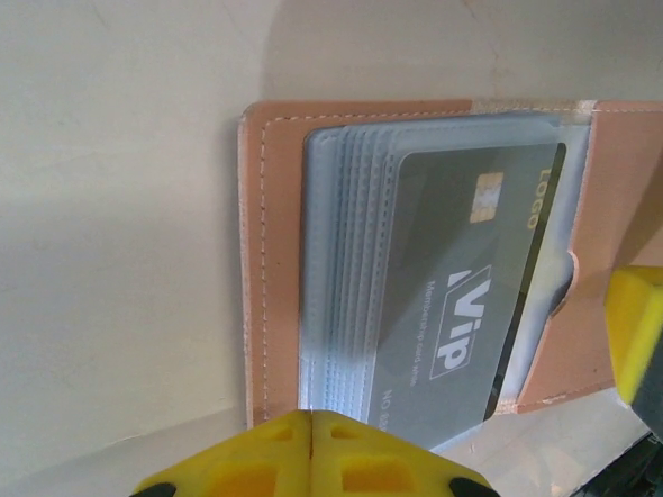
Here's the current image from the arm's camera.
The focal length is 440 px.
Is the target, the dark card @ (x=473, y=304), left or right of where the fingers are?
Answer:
right
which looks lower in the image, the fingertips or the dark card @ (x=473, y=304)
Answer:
the fingertips
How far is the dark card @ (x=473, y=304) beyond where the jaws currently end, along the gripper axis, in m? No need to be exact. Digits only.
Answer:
0.02
